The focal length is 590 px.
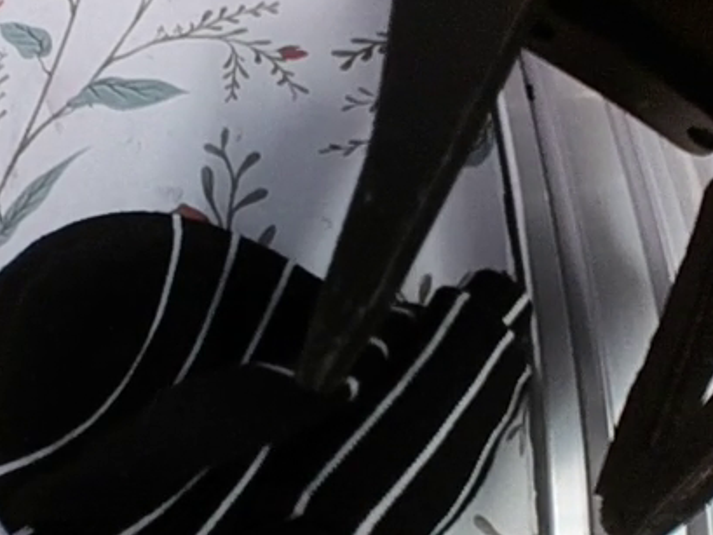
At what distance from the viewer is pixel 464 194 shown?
0.484 feet

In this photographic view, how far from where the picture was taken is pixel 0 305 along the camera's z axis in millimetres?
105

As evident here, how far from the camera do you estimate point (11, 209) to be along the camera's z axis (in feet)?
0.399

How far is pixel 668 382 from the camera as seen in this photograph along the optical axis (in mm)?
87

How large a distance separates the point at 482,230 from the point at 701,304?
0.200 feet

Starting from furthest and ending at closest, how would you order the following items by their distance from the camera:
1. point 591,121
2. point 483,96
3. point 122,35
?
point 591,121 > point 122,35 > point 483,96

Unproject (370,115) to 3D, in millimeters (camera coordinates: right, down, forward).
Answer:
(4, -40, 153)

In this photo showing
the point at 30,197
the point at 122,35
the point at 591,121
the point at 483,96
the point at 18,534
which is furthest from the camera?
the point at 591,121

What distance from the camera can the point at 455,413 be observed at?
8.9 cm

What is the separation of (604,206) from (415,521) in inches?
4.31

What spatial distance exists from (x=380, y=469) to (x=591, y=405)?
69 mm

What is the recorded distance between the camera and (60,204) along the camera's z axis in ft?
0.409

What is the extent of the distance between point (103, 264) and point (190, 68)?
6.5 centimetres

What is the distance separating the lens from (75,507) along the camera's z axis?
0.307 ft

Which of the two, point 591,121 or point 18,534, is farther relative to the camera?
point 591,121

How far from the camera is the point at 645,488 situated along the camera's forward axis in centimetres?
7.6

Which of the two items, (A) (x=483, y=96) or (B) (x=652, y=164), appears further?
(B) (x=652, y=164)

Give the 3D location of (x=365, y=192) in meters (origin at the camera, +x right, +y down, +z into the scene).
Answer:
(0.001, -0.008, 0.065)

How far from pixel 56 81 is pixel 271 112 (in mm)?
59

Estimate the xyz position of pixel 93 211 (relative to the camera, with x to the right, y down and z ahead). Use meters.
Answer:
(-0.059, -0.013, 0.126)

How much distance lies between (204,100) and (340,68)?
0.127 feet

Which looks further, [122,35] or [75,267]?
[122,35]

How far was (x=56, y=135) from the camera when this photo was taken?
0.132 m
